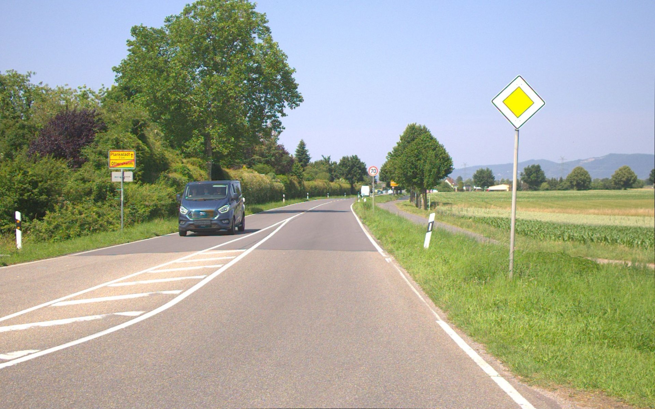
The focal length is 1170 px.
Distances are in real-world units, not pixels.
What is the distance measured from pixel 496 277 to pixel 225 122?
61126 mm

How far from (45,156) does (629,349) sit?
40.2 metres

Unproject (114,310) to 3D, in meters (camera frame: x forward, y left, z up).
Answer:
(14.74, 2.66, -1.38)

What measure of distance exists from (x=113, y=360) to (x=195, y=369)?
942mm

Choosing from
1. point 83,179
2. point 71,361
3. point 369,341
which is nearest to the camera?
point 71,361

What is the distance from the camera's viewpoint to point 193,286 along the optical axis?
59.7ft

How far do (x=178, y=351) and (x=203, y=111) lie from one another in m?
67.5

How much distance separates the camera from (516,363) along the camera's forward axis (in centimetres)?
1005

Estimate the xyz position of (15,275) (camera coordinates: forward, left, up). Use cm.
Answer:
(2243, 594, -144)

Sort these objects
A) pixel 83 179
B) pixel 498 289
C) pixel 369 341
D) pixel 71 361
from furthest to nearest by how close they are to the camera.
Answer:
pixel 83 179 → pixel 498 289 → pixel 369 341 → pixel 71 361

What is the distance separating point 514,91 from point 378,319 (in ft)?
17.2

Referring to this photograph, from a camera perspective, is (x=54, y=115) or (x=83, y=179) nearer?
(x=83, y=179)

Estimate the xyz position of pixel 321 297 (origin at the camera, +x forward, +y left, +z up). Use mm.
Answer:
(16548, 48, -1361)

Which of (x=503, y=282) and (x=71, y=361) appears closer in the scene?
(x=71, y=361)

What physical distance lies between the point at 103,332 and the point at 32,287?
280 inches

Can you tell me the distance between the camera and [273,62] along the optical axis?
251 feet

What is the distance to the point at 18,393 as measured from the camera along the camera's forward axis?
339 inches

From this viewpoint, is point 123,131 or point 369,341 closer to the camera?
point 369,341

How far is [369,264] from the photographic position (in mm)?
23716

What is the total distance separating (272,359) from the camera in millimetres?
10451

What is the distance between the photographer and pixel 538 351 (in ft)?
34.9

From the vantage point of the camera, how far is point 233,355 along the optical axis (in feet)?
34.9

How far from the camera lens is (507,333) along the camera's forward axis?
1188 cm
